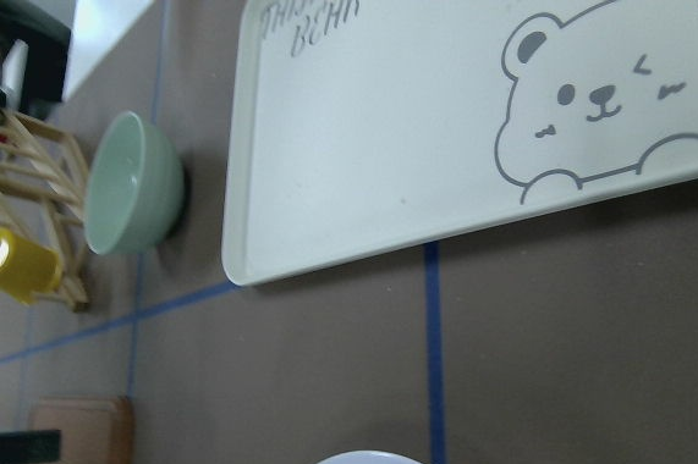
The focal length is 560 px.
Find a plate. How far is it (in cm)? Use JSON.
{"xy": [400, 122], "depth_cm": 35.0}
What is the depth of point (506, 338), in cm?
27.3
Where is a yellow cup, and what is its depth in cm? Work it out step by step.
Pixel: (31, 269)
Edge pixels: (31, 241), (31, 302)
Apparent span = 302 - 241 = 61 px
True span ≈ 7.5 cm
Distance from the camera = focal length * true span / apparent span = 560 * 7.5 / 61 = 68.9 cm
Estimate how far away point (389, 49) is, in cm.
37.0
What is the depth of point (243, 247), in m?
0.445
